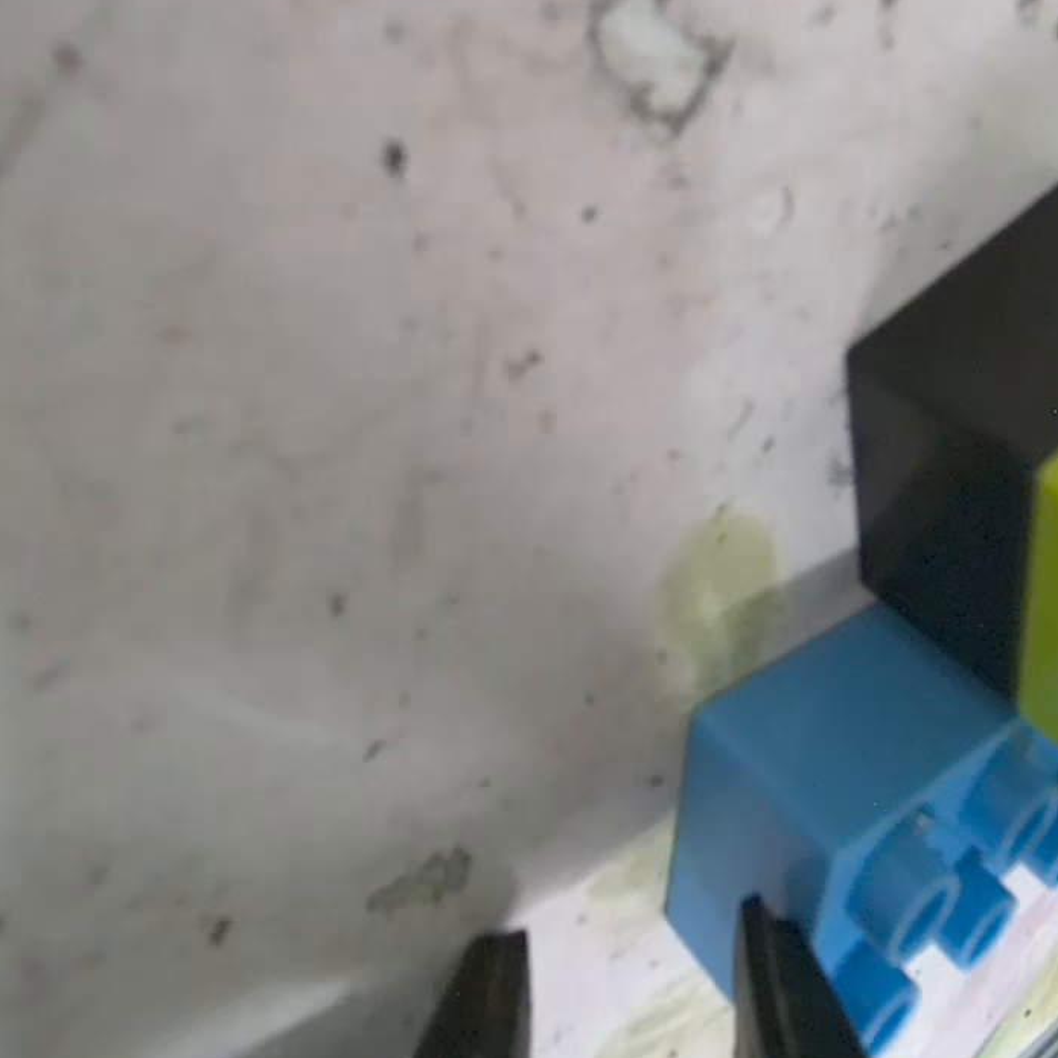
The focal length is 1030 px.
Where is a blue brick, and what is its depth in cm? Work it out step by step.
Pixel: (873, 786)
Endpoints: (726, 692), (977, 961)
Span in pixels = sqrt((977 - 726)**2 + (961 - 692)**2) = 368 px
Real span ~ 3.4 cm
Distance from the camera = focal length * real span / span in pixels = 1030 * 3.4 / 368 = 9.5 cm
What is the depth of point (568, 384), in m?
0.069
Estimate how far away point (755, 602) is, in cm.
9.6
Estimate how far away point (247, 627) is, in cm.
6.1
